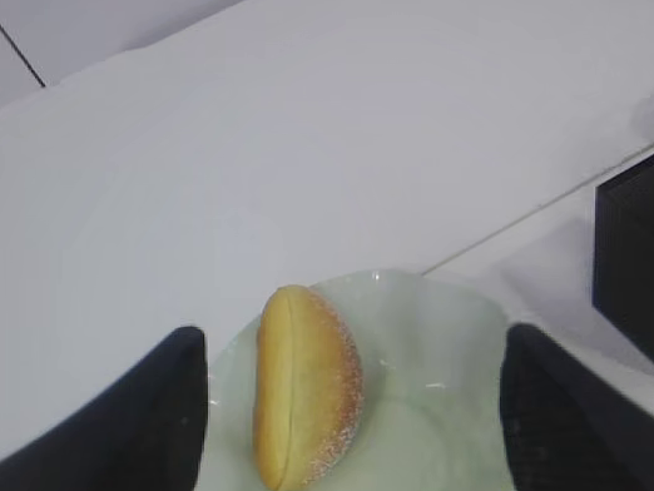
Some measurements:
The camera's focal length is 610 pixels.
- If you measured straight from the bread at (303, 387) to the spot at pixel (456, 209) with a ruler, what would you get?
[A] 45.4 cm [B] 21.8 cm
- [B]
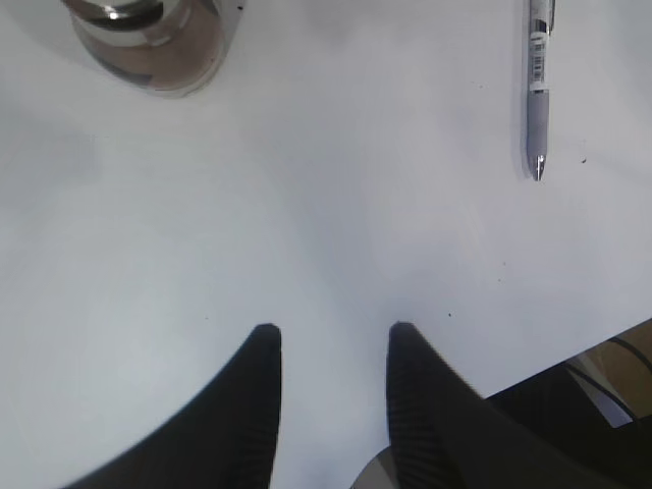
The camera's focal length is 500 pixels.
- If you measured straight from the coffee at (154, 35) to the spot at pixel (429, 390) with a ruler, what would you get?
[A] 13.6 cm [B] 21.7 cm
- [A]
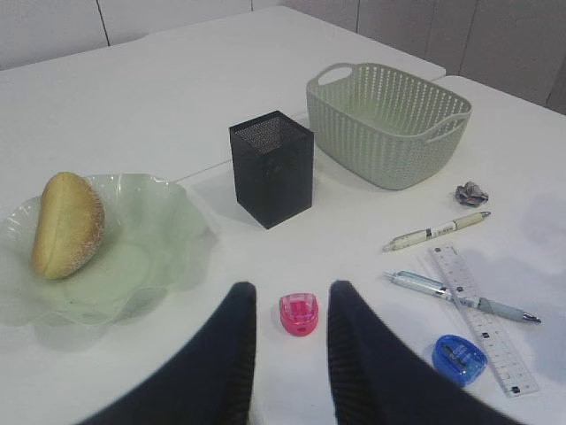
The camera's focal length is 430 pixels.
- If you measured straight from the pink sharpener at (299, 313) to the spot at pixel (479, 187) with a ruler, what would you get?
[A] 32.3 cm [B] 57.2 cm
- [A]
